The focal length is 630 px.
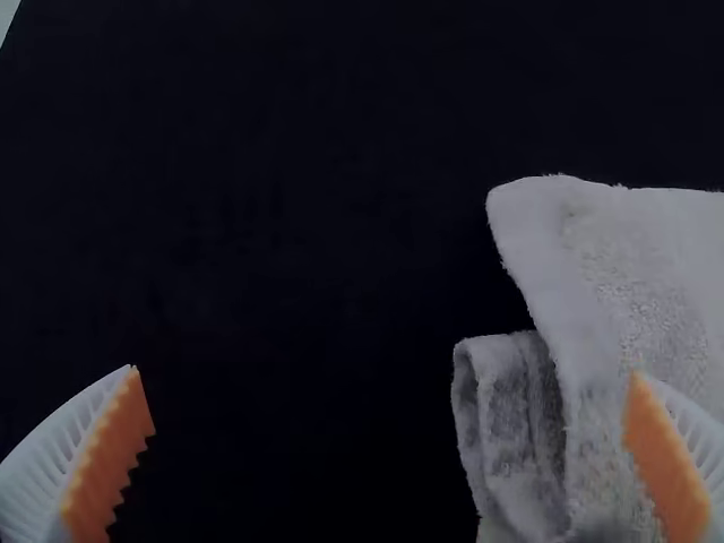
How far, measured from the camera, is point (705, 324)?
17.8 centimetres

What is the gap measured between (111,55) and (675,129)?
23.9 centimetres

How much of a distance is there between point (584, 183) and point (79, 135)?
7.39 inches

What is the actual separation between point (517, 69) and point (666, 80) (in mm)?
69

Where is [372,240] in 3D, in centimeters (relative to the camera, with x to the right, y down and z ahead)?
(-0.5, -1.3, 19.4)

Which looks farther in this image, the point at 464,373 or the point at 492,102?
the point at 492,102

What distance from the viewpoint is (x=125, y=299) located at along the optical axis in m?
0.185

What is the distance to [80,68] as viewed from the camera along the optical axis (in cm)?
22.8

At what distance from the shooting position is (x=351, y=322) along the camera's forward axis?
0.600 feet

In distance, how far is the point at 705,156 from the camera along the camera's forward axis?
0.213 m

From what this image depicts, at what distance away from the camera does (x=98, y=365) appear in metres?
0.175

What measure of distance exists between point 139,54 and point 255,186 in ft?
0.309

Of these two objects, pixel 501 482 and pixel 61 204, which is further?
pixel 61 204

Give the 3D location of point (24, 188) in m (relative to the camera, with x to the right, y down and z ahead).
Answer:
(-0.144, -0.037, 0.202)

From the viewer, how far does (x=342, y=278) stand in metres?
0.189

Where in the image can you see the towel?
(634, 283)

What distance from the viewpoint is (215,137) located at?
210 millimetres
